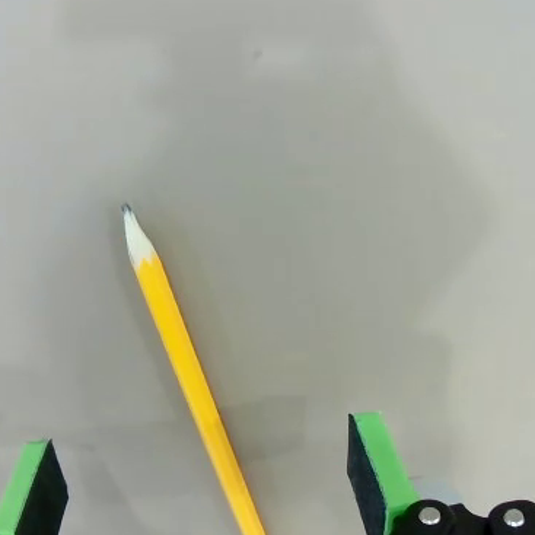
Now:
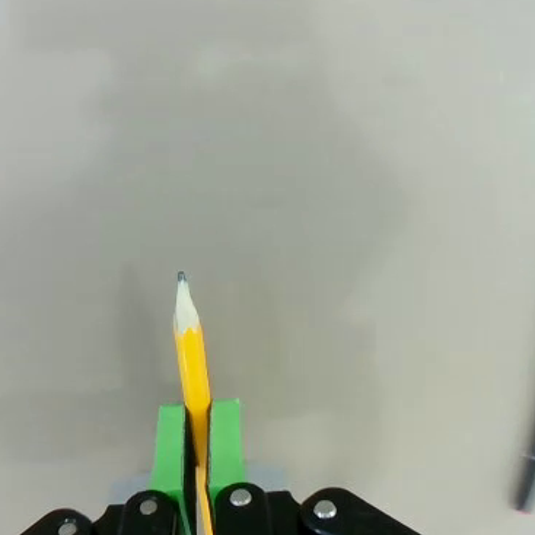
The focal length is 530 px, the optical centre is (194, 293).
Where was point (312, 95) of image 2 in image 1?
[374, 4]
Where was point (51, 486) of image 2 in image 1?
[156, 465]
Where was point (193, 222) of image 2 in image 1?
[271, 157]
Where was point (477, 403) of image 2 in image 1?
out of view
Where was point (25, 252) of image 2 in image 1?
[97, 217]
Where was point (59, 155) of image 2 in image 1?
[117, 108]
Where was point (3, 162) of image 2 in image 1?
[60, 125]
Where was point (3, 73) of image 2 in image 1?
[45, 35]
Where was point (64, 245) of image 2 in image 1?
[138, 202]
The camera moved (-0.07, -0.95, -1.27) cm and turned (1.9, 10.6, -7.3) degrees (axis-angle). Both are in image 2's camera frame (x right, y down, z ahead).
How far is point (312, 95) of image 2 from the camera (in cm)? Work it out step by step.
In image 1: (374, 4)
Lens distortion: too large to triangulate
Estimated depth: about 13.8 cm
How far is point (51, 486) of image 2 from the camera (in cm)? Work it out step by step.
In image 1: (156, 465)
Lens distortion: too large to triangulate
Estimated depth: about 18.0 cm
